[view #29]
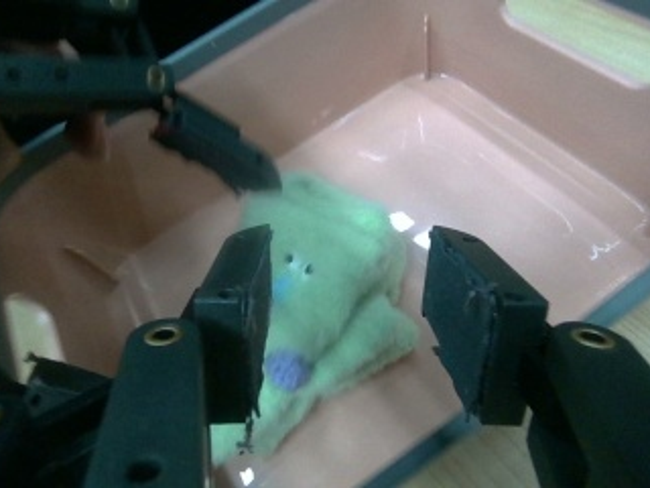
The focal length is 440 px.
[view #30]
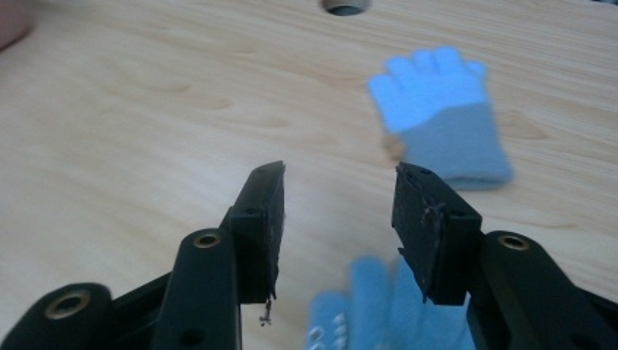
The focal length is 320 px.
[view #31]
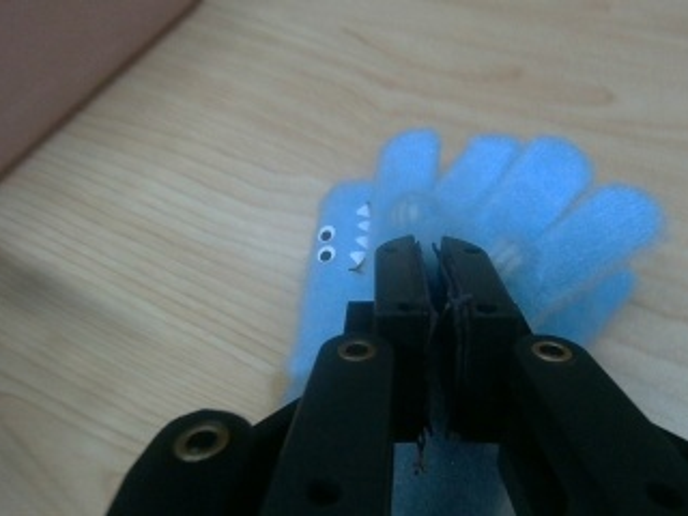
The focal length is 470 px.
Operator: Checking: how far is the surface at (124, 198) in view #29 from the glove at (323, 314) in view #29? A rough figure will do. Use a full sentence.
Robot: The straight-line distance between the surface at (124, 198) in view #29 and the glove at (323, 314) in view #29 is 5 in.
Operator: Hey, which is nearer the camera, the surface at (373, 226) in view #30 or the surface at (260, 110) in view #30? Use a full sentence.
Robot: Between the surface at (373, 226) in view #30 and the surface at (260, 110) in view #30, the one closer to the camera is the surface at (373, 226) in view #30.
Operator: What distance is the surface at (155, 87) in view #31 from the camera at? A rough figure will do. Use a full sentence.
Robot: The surface at (155, 87) in view #31 sits 10 in from the camera.
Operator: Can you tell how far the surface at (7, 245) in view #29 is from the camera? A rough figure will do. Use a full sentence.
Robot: Seen from the camera, the surface at (7, 245) in view #29 lies at a depth of 7 in.
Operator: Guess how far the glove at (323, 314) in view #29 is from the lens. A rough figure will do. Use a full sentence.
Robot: In camera coordinates, the glove at (323, 314) in view #29 has a depth of 7 in.
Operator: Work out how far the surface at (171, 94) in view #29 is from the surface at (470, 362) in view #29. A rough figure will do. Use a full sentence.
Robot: Taking depth into account, the surface at (171, 94) in view #29 and the surface at (470, 362) in view #29 are 4 in apart.
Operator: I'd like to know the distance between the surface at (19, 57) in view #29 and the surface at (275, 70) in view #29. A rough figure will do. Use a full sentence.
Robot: The vector from the surface at (19, 57) in view #29 to the surface at (275, 70) in view #29 has a length of 6 in.
